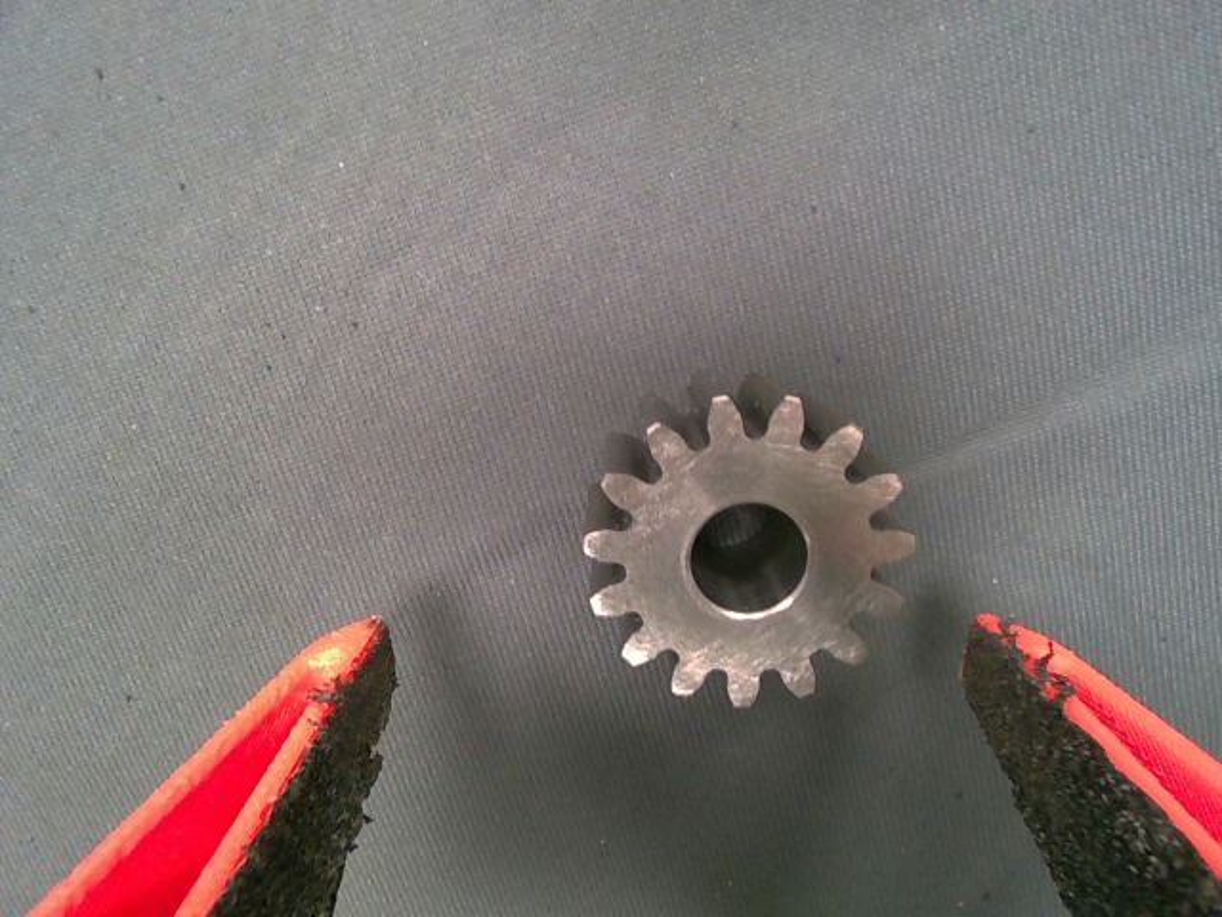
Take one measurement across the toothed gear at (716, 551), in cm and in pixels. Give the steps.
Physical size ≈ 4.5 cm
Edge pixels: (585, 551), (911, 551)
Size in the image = 911 − 585 = 326 px
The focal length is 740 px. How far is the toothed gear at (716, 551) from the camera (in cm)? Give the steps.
Distance from the camera = focal length × physical size ÷ size in the image = 740 × 4.5 ÷ 326 = 10.2 cm
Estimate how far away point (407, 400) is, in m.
0.11
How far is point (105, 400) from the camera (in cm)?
11.2
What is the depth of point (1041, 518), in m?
0.12
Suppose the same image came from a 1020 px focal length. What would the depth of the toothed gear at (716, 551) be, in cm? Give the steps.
Distance from the camera = focal length × physical size ÷ size in the image = 1020 × 4.5 ÷ 326 = 14.1 cm
